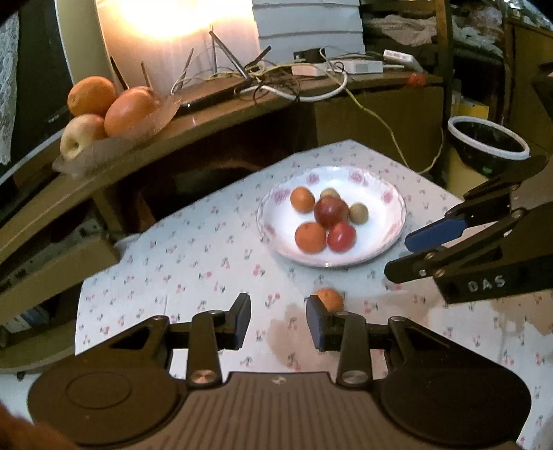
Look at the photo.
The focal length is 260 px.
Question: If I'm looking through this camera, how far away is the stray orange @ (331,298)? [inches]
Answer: About 9.0 inches

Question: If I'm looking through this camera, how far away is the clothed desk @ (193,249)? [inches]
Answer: About 13.4 inches

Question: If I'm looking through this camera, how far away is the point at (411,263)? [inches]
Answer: About 6.1 inches

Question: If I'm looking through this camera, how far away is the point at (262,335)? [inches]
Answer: About 9.4 inches

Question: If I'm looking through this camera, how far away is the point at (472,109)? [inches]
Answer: About 28.4 inches

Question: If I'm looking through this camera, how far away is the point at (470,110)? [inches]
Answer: About 28.8 inches

